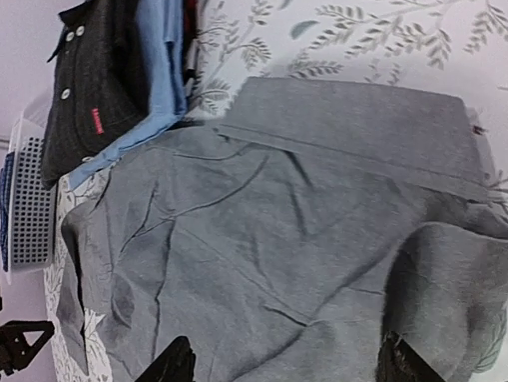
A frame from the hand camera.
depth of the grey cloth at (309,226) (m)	0.18
